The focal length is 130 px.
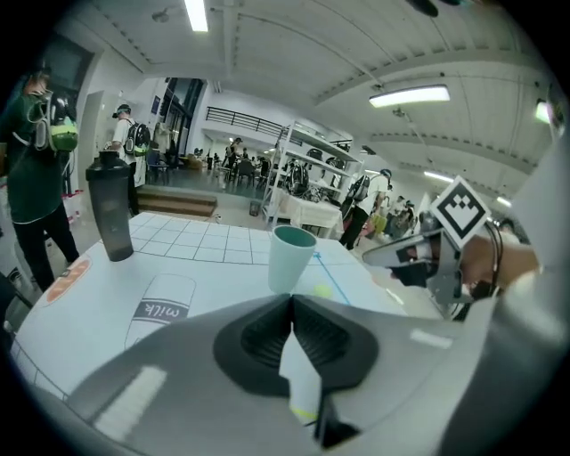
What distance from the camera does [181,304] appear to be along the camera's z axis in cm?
16.3

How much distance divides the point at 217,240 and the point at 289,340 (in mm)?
307

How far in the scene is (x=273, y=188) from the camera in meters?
2.36

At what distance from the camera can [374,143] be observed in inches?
124.69

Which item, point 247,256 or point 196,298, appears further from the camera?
point 247,256

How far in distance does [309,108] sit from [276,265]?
3.68 meters

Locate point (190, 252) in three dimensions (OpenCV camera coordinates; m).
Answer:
(-0.234, 0.059, 0.274)

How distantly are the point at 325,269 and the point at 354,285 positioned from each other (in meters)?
0.09

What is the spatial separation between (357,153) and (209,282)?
13.521ft

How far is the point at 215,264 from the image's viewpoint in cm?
27.2

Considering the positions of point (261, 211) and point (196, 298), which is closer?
point (196, 298)

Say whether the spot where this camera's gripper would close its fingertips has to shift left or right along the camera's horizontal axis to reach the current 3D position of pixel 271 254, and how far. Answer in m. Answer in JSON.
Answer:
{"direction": "left", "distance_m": 0.038}

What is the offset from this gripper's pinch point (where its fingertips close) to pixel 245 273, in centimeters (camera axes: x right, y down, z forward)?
(-10.2, 4.7, 16.5)

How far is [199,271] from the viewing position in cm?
23.7

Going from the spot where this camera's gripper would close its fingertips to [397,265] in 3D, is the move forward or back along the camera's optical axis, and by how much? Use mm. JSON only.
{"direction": "forward", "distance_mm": 49}

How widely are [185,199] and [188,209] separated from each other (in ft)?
1.17

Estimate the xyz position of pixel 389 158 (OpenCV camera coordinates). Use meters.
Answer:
(3.360, -2.327, 3.556)

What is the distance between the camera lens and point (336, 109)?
246.0 cm

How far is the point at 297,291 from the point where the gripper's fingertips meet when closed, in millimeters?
178

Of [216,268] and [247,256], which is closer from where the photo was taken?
[216,268]

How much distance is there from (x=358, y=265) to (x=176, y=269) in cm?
51.7

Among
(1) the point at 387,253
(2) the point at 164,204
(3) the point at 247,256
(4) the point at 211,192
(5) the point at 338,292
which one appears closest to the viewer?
(1) the point at 387,253

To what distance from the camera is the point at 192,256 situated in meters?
0.27

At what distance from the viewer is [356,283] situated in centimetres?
33.8

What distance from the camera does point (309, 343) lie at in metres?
0.07

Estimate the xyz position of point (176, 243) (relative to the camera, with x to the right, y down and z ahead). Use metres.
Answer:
(-0.284, 0.040, 0.282)

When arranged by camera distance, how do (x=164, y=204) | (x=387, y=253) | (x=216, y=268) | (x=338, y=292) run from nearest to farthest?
1. (x=387, y=253)
2. (x=216, y=268)
3. (x=338, y=292)
4. (x=164, y=204)
